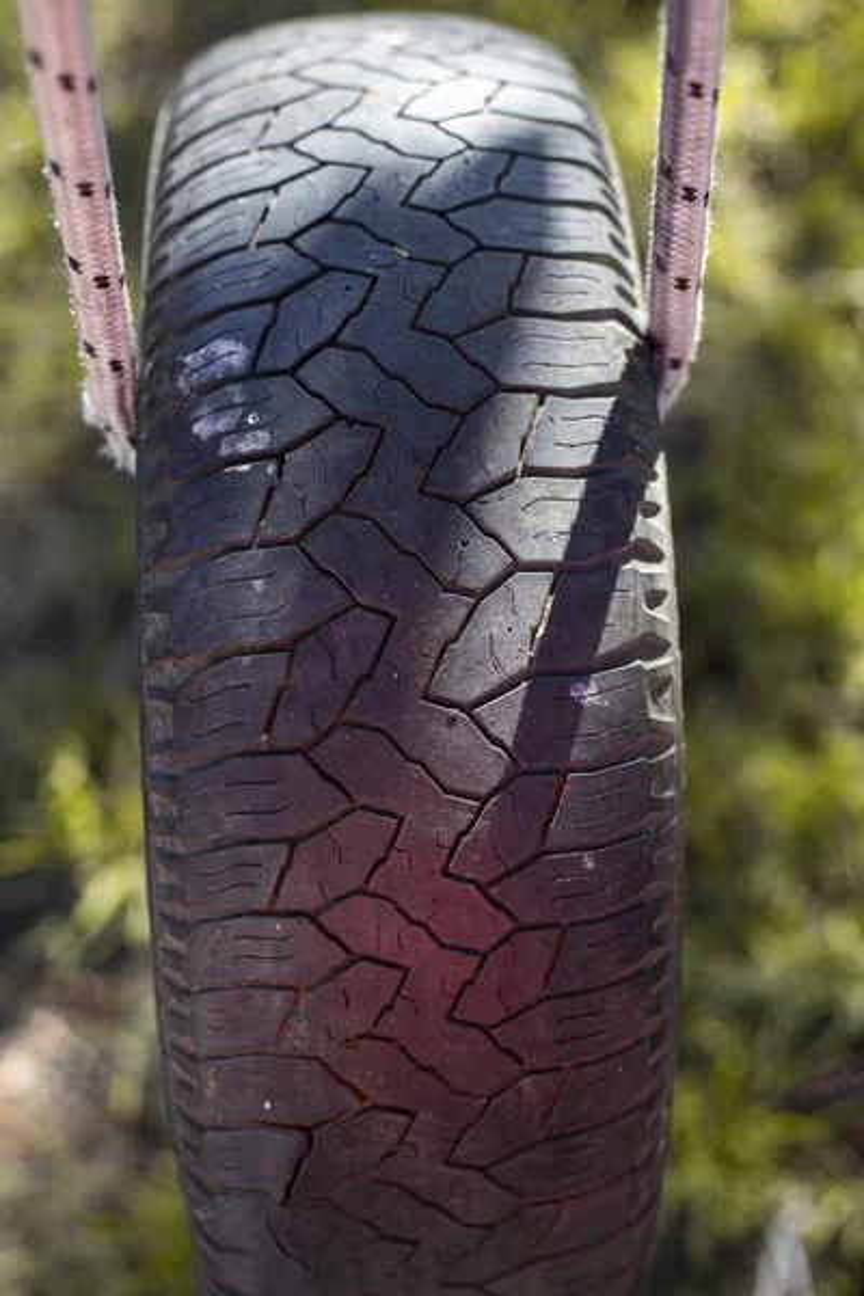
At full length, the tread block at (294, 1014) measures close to 7.2 centimetres.
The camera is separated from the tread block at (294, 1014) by 79.7 centimetres.
